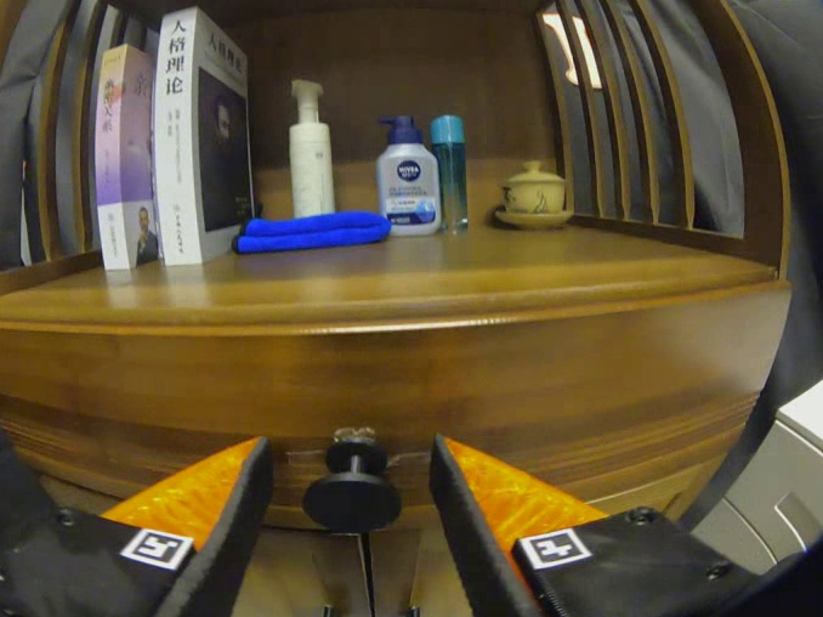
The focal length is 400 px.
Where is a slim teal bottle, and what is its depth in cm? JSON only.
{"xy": [444, 126], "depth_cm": 37.6}
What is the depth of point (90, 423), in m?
0.17
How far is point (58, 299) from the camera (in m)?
0.20
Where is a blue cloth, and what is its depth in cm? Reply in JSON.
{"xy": [331, 230], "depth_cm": 34.1}
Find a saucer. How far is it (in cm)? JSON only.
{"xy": [531, 220], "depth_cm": 38.4}
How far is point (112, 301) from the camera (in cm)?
18.3
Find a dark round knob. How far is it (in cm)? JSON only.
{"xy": [347, 499], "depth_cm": 12.4}
